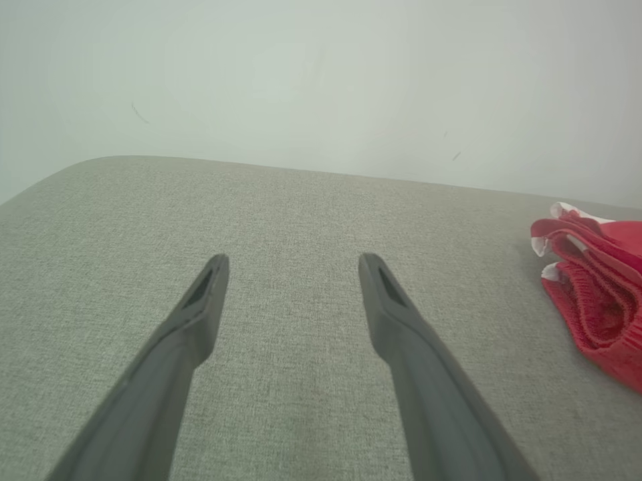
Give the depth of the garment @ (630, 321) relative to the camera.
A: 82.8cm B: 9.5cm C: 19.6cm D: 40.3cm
C

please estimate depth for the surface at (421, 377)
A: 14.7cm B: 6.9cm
B

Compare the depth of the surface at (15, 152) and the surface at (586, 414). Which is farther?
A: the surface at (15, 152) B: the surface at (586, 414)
A

